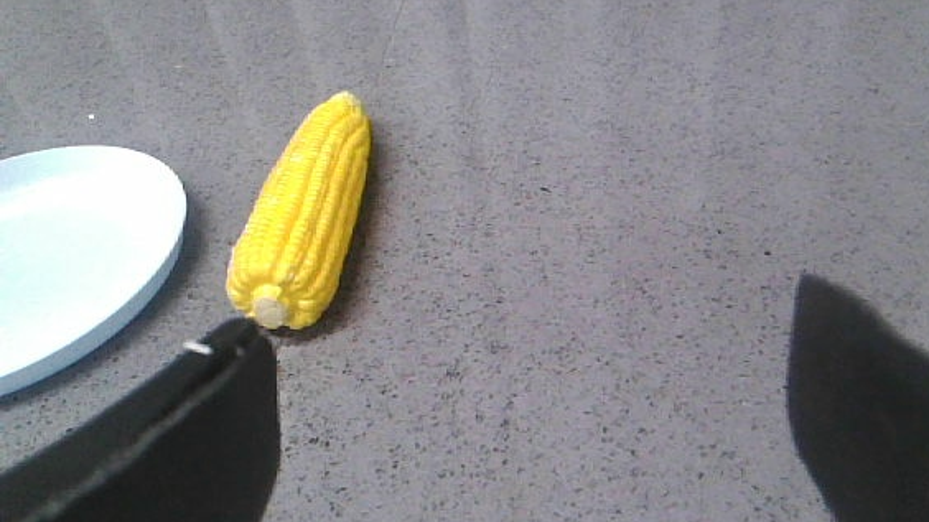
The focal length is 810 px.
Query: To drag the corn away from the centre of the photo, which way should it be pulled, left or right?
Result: Left.
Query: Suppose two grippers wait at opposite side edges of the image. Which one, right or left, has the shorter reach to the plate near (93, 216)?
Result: Left.
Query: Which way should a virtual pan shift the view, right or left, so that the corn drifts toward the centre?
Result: Left.
